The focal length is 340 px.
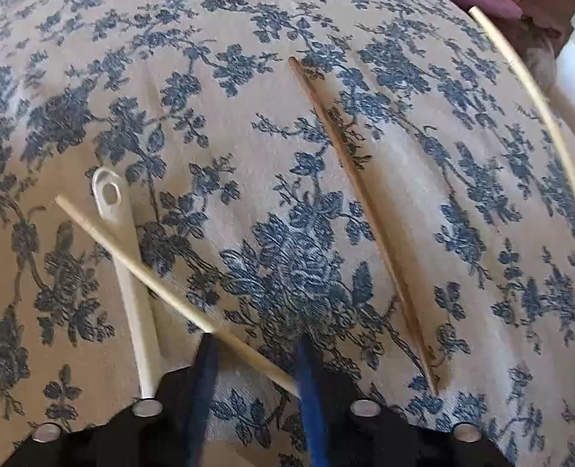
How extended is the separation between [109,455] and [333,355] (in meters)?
0.094

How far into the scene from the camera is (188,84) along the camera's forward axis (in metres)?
0.188

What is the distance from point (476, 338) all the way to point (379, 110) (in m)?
0.139

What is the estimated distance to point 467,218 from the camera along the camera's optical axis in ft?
0.555

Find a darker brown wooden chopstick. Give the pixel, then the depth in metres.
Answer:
(377, 229), 0.155 metres

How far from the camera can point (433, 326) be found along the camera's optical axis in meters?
0.140

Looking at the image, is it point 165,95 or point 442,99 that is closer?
point 165,95

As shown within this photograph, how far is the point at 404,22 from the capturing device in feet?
0.872

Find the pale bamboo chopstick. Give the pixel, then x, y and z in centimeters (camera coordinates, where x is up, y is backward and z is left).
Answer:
(169, 295), at (-2.5, -12.9, 4.7)

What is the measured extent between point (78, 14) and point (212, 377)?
0.338 meters

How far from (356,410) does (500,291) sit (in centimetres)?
12.3

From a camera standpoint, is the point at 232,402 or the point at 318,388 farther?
the point at 232,402

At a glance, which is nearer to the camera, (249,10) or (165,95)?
(165,95)

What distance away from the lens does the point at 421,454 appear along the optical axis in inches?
2.42

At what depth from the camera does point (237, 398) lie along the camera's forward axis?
11.7cm

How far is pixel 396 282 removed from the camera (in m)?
0.145

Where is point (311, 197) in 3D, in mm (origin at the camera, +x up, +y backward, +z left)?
(17, -161, -12)

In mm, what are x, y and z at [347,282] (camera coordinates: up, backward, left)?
(-21, -144, -26)

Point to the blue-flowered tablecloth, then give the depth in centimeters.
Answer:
(258, 159), 16.7 centimeters

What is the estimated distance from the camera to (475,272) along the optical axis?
155 millimetres

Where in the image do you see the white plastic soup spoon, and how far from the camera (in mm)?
(141,320), 124 mm
